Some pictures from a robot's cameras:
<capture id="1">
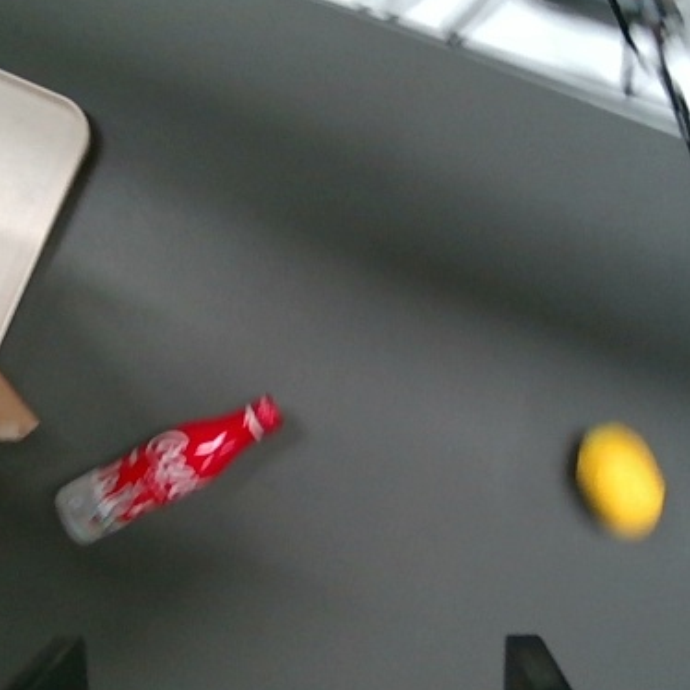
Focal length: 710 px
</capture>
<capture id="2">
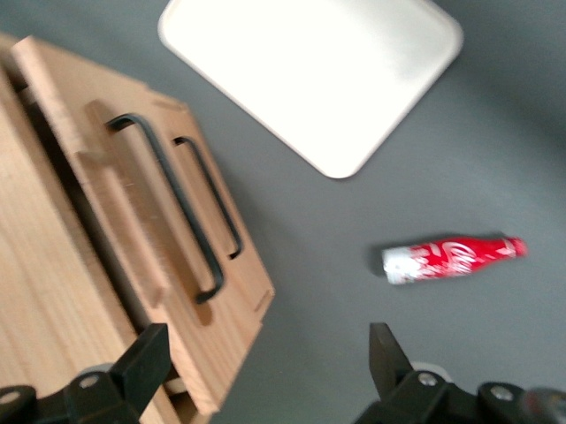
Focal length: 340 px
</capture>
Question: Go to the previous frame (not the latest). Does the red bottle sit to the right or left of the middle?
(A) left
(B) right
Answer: (A) left

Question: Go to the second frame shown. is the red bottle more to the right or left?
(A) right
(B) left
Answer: (A) right

